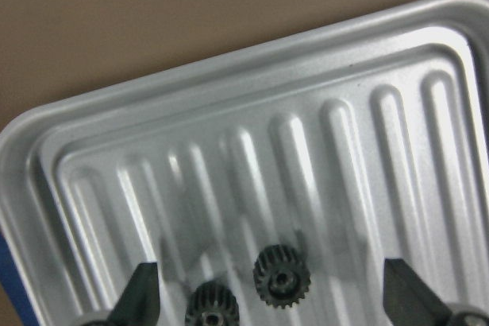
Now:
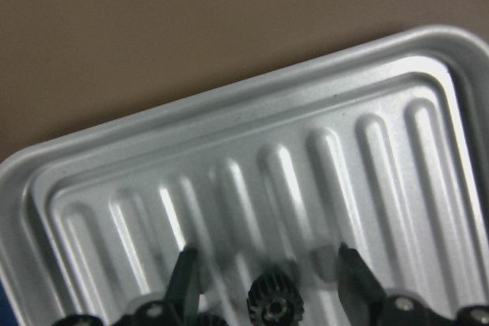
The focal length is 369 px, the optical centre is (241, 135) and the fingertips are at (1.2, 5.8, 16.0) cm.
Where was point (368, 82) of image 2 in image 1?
[385, 52]
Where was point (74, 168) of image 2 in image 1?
[82, 132]
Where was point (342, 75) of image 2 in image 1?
[359, 44]
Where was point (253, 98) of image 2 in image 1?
[267, 64]
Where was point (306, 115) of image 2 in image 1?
[321, 85]
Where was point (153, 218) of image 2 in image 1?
[161, 185]
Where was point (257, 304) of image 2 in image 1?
[263, 274]
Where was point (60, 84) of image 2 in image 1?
[68, 44]
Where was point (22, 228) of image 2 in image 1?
[29, 191]
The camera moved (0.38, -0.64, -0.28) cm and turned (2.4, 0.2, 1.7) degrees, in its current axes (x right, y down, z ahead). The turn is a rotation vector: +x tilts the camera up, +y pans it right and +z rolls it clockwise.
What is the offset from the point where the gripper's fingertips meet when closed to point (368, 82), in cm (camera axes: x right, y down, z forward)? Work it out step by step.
Same point in image 1: (385, 52)
Lens distortion: small
Corrected for the turn = (385, 52) rotated by (-2.4, -0.2, -1.7) degrees = (380, 64)
Disparity in y = 64 - 82 = -18 px
Pixels from centre = 64 - 135 = -71 px
Depth = (focal length · move down - pixels from centre · move ahead) / disparity = (369 · (-0.64) - (-71) · (-0.28)) / (-18) = (-236.16 - 19.88) / (-18) = -256.04 / (-18) = 14.2 cm
Right of the camera = (x - centre x) · depth / focal length = (368 - 241) · 14.2 / 369 = 4.9 cm
Down from the camera = (y - centre y) · depth / focal length = (82 - 135) · 14.2 / 369 = -2.0 cm
Offset = (right, down, depth) - fingertips = (4.9, -2.0, 14.2) - (1.2, 5.8, 16.0) = (3.7, -7.8, -1.8) cm
Between the fingers? no
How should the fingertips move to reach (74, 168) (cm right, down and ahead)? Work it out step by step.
Same point in image 1: (82, 132)
Lens distortion: small
Corrected for the turn = (82, 132) rotated by (-2.4, -0.2, -1.7) degrees = (81, 152)
Disparity in y = 152 - 168 = -16 px
Pixels from centre = 152 - 135 = 17 px
Depth = (focal length · move down - pixels from centre · move ahead) / disparity = (369 · (-0.64) - 17 · (-0.28)) / (-16) = (-236.16 - (-4.76)) / (-16) = -231.4 / (-16) = 14.5 cm
Right of the camera = (x - centre x) · depth / focal length = (74 - 241) · 14.5 / 369 = -6.6 cm
Down from the camera = (y - centre y) · depth / focal length = (168 - 135) · 14.5 / 369 = 1.3 cm
Offset = (right, down, depth) - fingertips = (-6.6, 1.3, 14.5) - (1.2, 5.8, 16.0) = (-7.8, -4.5, -1.5) cm
Between the fingers? no
